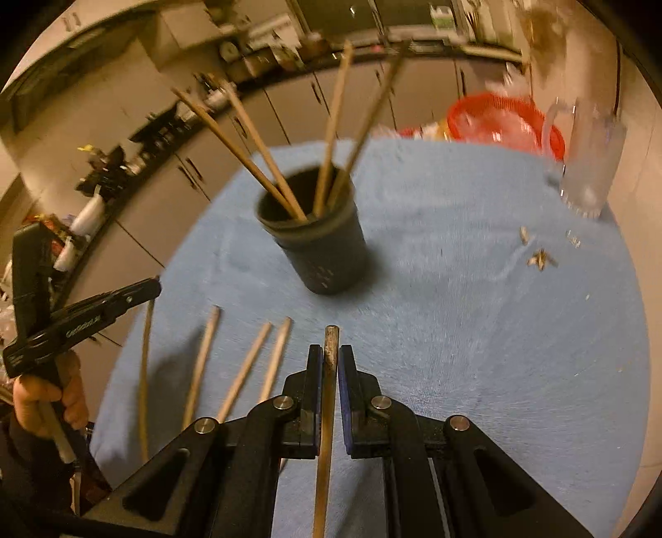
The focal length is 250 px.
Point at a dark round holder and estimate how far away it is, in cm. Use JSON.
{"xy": [327, 253], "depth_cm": 20.1}
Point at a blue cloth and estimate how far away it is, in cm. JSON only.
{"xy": [456, 327], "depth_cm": 19.4}
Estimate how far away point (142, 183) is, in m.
0.74
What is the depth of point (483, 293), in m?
0.20
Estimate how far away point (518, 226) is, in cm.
22.3
